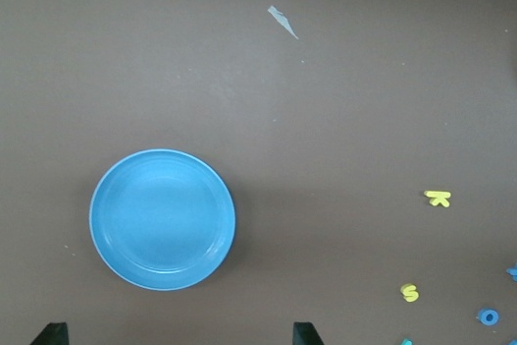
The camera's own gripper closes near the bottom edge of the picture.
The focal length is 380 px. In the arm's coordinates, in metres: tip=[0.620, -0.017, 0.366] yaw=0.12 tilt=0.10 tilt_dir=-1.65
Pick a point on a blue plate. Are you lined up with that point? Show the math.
Blue plate: pixel (162, 214)
Going straight down, the gripper lands at: (203, 183)
Gap right in the image ≈ -0.060 m
Gap up in the image ≈ -0.043 m
Image right, in the arm's axes = (cos(yaw), sin(yaw)) = (cos(0.12), sin(0.12)) = (0.993, 0.120)
Image up, in the arm's axes = (-sin(yaw), cos(yaw)) = (-0.120, 0.993)
Move = gap right × image right + gap up × image up = -0.060 × (0.993, 0.120) + (-0.043) × (-0.120, 0.993) = (-0.054, -0.050) m
New position = tip + move = (0.620, -0.017) + (-0.054, -0.050) = (0.566, -0.067) m
Distance to move = √((-0.054)² + (-0.050)²) = 0.074 m
Lined up (within 0.02 m)? 0.074 ≥ 0.02, so no
